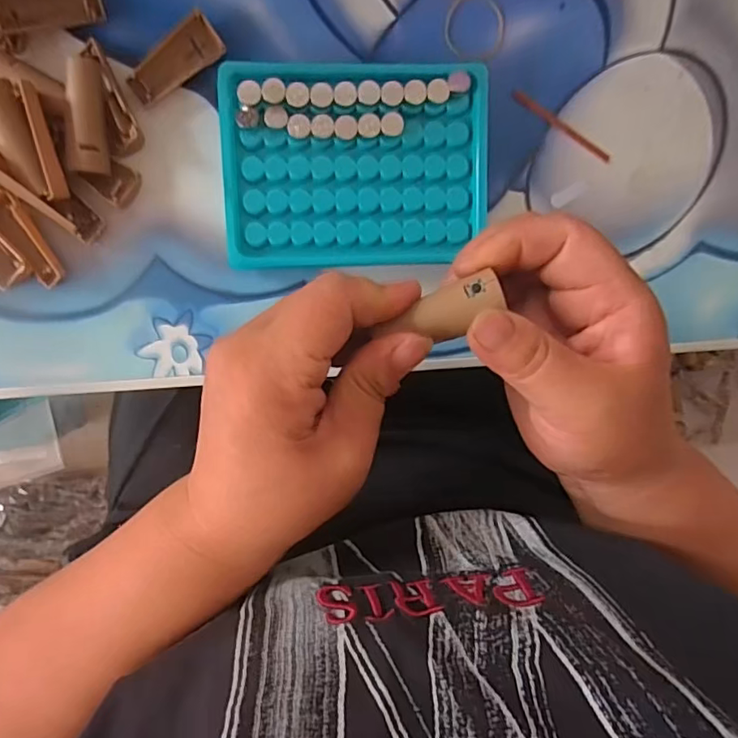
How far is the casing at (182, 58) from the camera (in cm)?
26.4
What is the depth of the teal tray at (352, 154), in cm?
27.3
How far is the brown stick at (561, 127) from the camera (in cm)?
29.0
